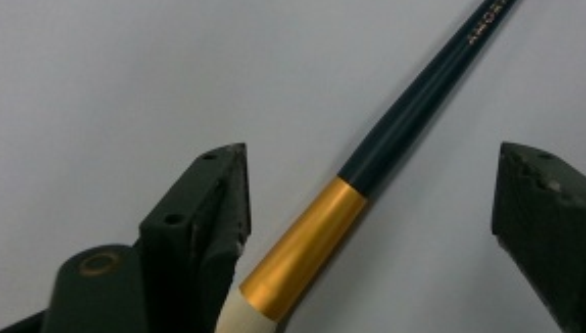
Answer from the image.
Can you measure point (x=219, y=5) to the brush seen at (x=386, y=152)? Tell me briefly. That's roughly 85 millimeters.
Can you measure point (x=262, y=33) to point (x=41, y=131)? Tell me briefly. That's roughly 89 millimeters.
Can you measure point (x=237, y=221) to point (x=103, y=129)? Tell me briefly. That's roughly 103 millimeters.
